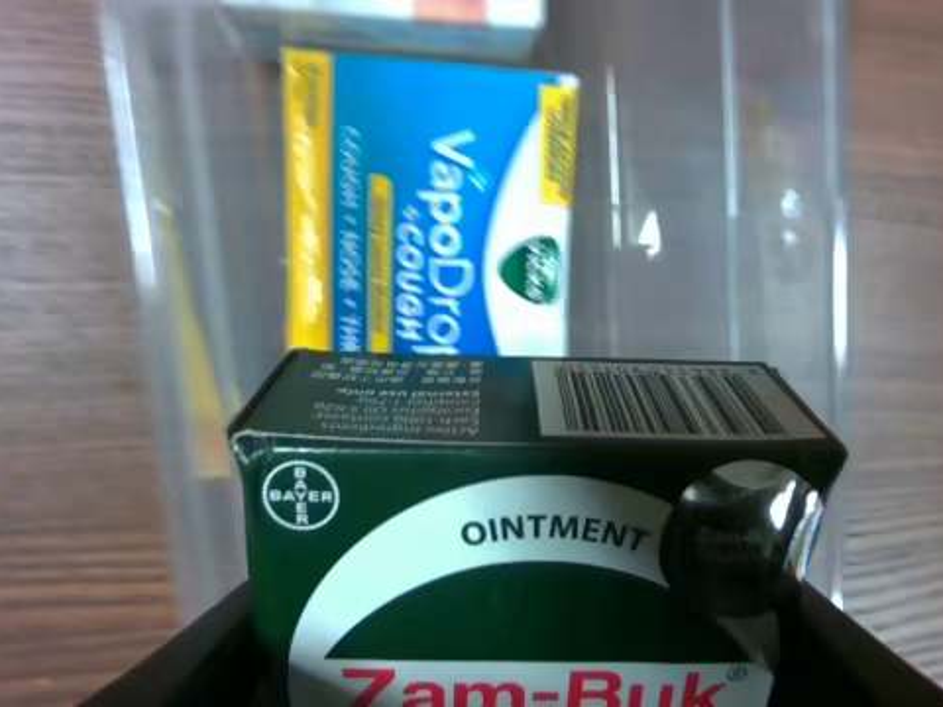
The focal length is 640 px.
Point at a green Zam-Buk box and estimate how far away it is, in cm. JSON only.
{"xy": [474, 488], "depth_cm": 6.2}
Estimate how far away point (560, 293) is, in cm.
17.7
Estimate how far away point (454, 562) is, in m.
0.06
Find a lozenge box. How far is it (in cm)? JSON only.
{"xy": [431, 144], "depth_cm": 16.6}
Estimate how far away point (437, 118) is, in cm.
16.5
